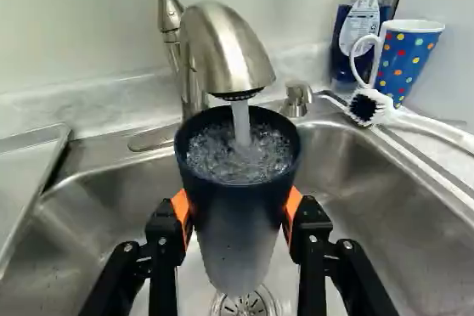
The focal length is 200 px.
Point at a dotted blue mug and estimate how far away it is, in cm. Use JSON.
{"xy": [406, 43], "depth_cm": 31.2}
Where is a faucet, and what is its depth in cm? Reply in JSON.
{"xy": [217, 56], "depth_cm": 12.8}
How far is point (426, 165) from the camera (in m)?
0.288
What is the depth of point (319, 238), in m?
0.126
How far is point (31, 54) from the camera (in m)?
0.333
